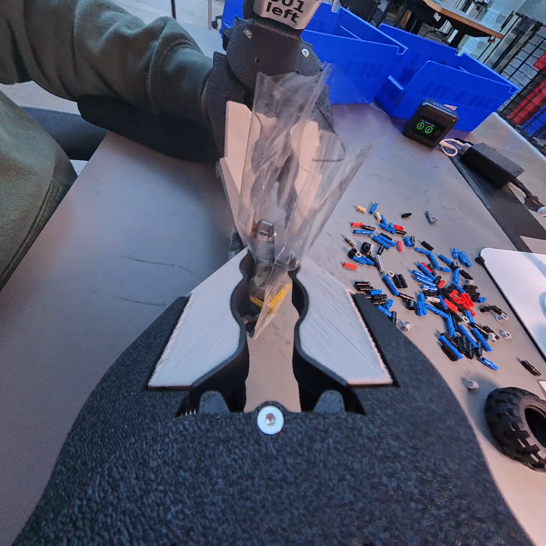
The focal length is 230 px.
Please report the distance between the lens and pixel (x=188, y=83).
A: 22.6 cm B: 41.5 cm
A
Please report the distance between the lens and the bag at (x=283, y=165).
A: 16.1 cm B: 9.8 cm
B
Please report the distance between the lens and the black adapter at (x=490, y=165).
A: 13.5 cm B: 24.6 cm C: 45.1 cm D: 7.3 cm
C
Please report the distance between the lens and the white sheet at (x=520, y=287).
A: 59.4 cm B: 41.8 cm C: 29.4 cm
C
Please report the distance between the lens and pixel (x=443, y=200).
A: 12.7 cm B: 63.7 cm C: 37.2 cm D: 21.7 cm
C
